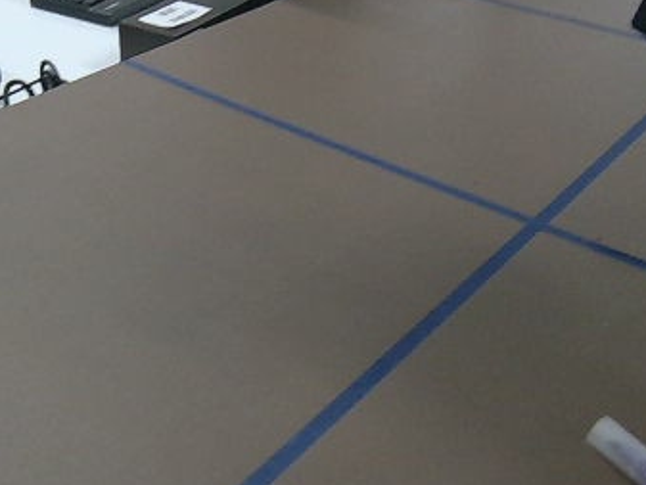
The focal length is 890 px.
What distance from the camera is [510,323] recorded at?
531 mm

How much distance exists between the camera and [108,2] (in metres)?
1.177

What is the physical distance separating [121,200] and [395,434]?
0.864 ft

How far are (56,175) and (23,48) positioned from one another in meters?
0.512

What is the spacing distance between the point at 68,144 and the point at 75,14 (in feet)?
1.862

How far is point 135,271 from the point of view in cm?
53.7

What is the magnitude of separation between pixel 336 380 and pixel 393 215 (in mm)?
172

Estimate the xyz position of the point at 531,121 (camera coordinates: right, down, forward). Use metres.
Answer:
(0.169, -0.099, 0.753)

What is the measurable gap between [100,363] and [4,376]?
5.0cm

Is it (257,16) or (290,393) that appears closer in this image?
(290,393)

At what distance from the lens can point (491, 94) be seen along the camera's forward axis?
31.26 inches

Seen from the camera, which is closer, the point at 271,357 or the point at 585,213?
the point at 271,357

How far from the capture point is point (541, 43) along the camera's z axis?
0.900 m

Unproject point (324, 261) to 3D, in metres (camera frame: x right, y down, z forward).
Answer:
(0.001, 0.012, 0.565)

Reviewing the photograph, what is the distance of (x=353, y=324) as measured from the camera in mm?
515

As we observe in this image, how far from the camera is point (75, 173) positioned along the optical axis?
0.628 meters

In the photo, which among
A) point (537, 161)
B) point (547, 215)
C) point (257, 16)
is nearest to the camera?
point (547, 215)

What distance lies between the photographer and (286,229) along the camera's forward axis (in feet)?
1.937

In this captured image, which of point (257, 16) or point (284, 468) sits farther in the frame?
point (257, 16)

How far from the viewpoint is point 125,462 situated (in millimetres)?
413

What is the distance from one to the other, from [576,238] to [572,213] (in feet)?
0.099

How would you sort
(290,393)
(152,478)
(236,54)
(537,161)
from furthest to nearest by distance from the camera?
1. (236,54)
2. (537,161)
3. (290,393)
4. (152,478)

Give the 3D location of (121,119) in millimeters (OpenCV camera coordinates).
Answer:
(-161, -99, 701)
